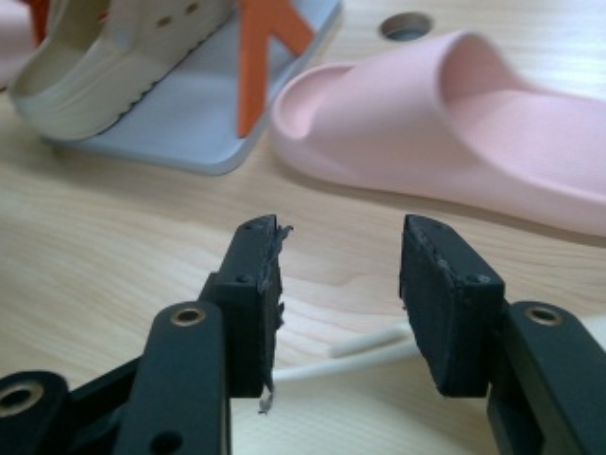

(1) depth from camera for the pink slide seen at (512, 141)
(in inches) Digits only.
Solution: 9.7
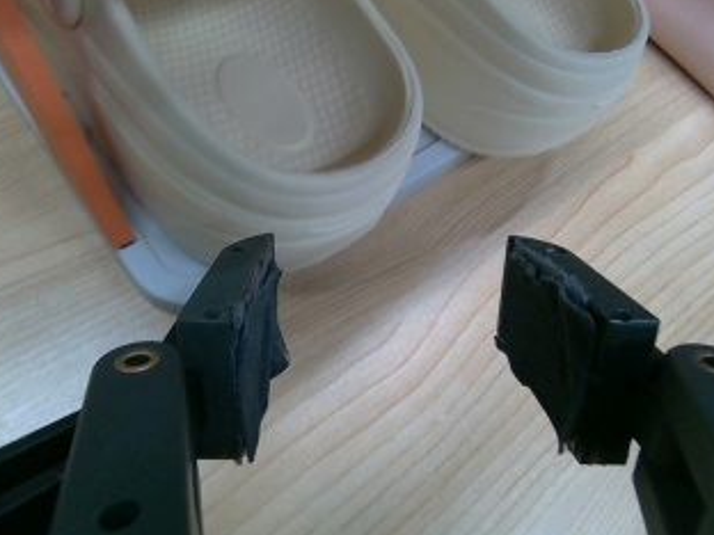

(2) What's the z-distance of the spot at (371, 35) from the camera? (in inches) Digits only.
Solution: 5.8
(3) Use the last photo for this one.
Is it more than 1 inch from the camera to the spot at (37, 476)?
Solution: yes
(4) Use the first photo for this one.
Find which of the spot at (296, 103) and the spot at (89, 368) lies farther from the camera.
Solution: spot at (296, 103)
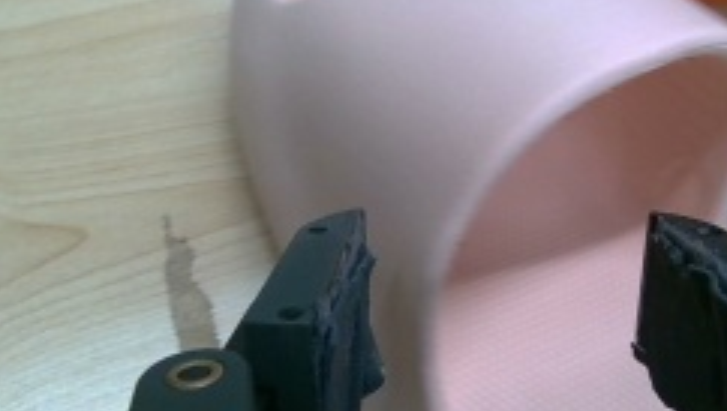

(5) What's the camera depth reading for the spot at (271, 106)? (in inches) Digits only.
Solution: 6.2
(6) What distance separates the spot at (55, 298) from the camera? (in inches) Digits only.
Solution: 6.3
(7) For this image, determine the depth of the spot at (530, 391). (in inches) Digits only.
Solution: 6.4
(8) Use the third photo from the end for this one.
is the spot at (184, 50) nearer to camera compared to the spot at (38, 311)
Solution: no
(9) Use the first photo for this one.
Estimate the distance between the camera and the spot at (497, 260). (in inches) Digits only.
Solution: 9.1
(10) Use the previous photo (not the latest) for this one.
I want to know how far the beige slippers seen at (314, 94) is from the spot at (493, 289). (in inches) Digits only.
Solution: 4.0
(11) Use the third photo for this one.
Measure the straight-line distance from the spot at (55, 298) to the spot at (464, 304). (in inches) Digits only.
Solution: 3.9
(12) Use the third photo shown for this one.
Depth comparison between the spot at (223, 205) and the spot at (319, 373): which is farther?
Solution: spot at (223, 205)
